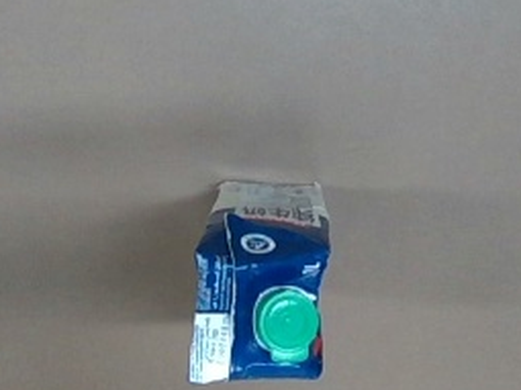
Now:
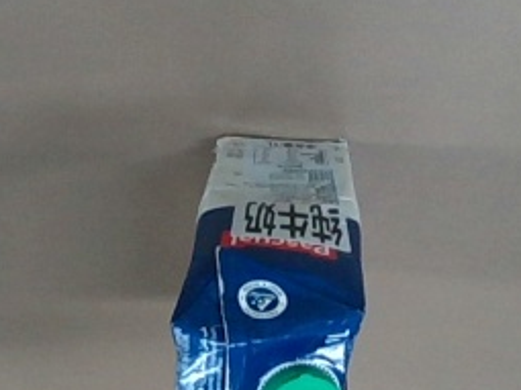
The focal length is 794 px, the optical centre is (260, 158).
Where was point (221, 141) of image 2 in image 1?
[222, 185]
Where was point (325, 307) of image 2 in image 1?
[303, 247]
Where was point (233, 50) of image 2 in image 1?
[232, 113]
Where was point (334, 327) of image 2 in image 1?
[309, 259]
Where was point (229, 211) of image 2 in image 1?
[232, 208]
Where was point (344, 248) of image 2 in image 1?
[316, 225]
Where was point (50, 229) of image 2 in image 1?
[83, 261]
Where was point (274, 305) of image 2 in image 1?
[266, 246]
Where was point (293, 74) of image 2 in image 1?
[277, 131]
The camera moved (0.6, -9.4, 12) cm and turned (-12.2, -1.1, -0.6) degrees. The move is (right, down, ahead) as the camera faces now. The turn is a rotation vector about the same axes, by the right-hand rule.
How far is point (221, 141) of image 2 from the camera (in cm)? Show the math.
Match in image 1: (222, 185)
Lens distortion: small
With the camera's turn undone = (222, 185) rotated by (12.2, 1.1, 0.6) degrees = (237, 14)
Parallax in y = 14 - 141 = -127 px
Pixels from centre = 14 - 158 = -144 px
Depth = (focal length · move down - pixels from centre · move ahead) / parallax = (794 · (-9.4) - (-144) · 12) / (-127) = (-7463.6 - (-1728)) / (-127) = -5735.6 / (-127) = 45.2 cm
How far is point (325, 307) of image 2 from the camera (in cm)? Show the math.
Match in image 1: (303, 247)
Lens distortion: small
With the camera's turn undone = (303, 247) rotated by (12.2, 1.1, 0.6) degrees = (318, 78)
Parallax in y = 78 - 307 = -229 px
Pixels from centre = 78 - 158 = -80 px
Depth = (focal length · move down - pixels from centre · move ahead) / parallax = (794 · (-9.4) - (-80) · 12) / (-229) = (-7463.6 - (-960)) / (-229) = -6503.6 / (-229) = 28.4 cm
